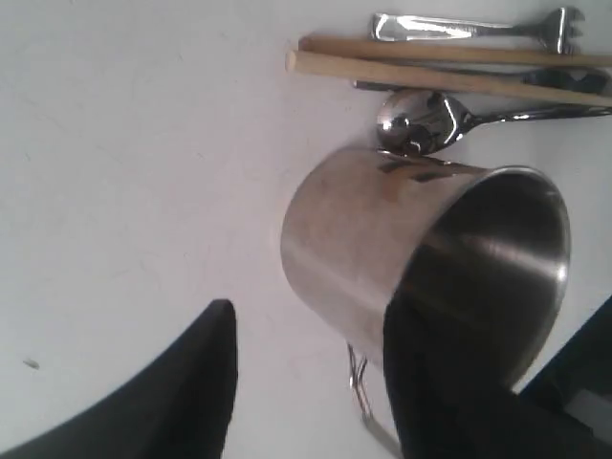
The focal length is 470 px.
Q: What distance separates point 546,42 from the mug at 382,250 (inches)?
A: Roughly 6.7 inches in a straight line.
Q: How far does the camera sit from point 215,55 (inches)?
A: Maybe 6.7 inches.
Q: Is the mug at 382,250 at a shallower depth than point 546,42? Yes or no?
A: Yes
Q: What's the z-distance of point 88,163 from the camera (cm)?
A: 15.6 centimeters, roughly.
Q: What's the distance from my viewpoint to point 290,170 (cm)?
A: It's 19.6 centimeters away.
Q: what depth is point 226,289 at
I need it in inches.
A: 7.5 inches from the camera.
